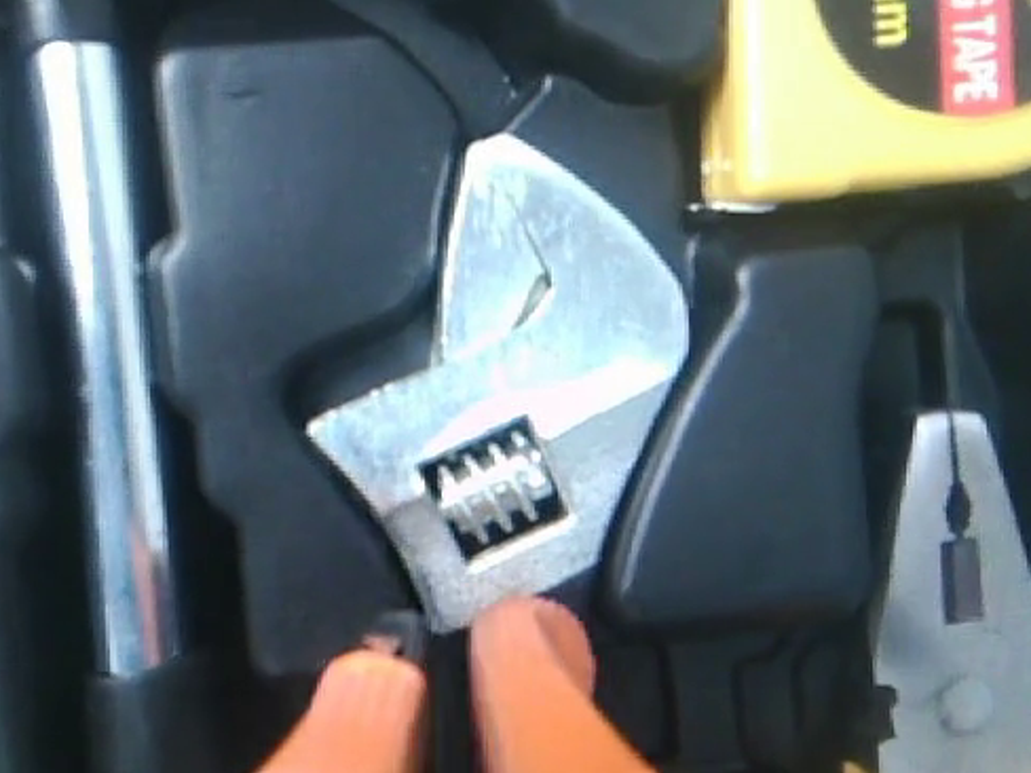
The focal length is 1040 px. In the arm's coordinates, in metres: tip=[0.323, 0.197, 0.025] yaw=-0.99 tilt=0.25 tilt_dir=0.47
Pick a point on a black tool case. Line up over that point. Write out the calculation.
Black tool case: at (317, 83)
Going straight down, the gripper lands at: (448, 638)
Error right in the image ≈ -0.018 m
Error up in the image ≈ 0.069 m
Image right, in the arm's axes = (cos(yaw), sin(yaw)) = (cos(-0.99), sin(-0.99)) = (0.549, -0.836)
Image up, in the arm's axes = (-sin(yaw), cos(yaw)) = (0.836, 0.549)
Move = error right × image right + error up × image up = -0.018 × (0.549, -0.836) + 0.069 × (0.836, 0.549) = (0.048, 0.053) m
Goal = tip + move = (0.323, 0.197) + (0.048, 0.053) = (0.371, 0.250) m
Distance to move = √(0.048² + 0.053²) = 0.072 m
Lined up to begin with (within 0.02 m)? 0.072 ≥ 0.02, so no
